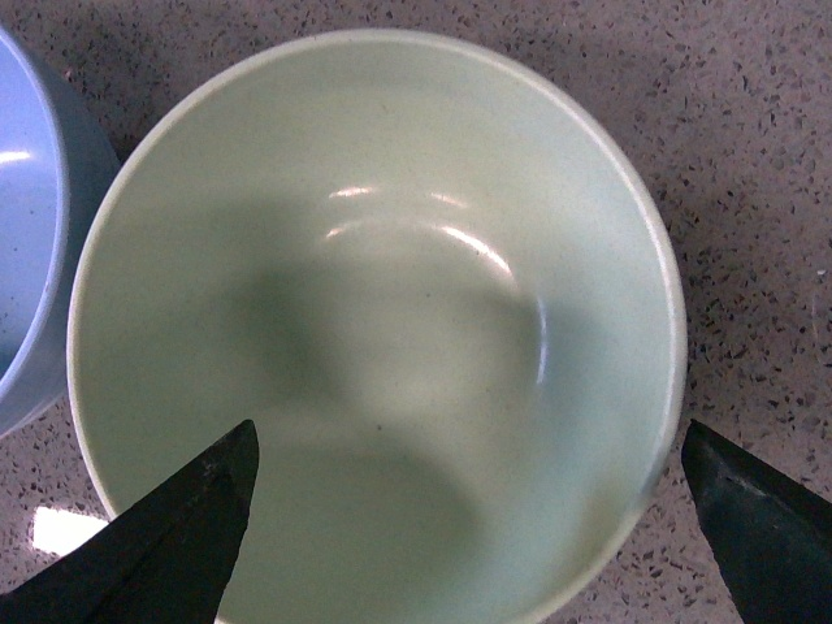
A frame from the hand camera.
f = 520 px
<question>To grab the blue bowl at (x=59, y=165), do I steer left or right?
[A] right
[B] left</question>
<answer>B</answer>
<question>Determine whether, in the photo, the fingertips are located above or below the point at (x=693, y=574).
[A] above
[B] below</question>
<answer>A</answer>
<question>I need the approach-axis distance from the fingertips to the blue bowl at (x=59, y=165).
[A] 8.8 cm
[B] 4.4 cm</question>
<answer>B</answer>
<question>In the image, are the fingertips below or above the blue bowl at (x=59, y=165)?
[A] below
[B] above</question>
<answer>A</answer>
